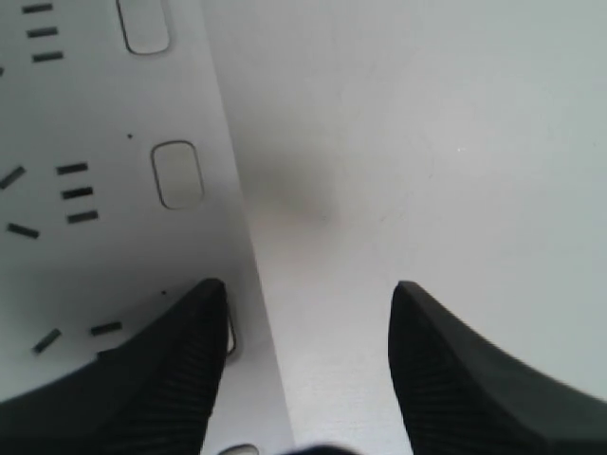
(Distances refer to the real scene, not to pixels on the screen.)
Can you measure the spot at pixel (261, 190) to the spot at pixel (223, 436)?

7.1 cm

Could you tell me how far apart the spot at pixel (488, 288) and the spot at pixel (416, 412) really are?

8.0 cm

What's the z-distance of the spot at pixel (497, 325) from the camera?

16.6 cm

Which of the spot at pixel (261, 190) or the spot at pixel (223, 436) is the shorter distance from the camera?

the spot at pixel (223, 436)

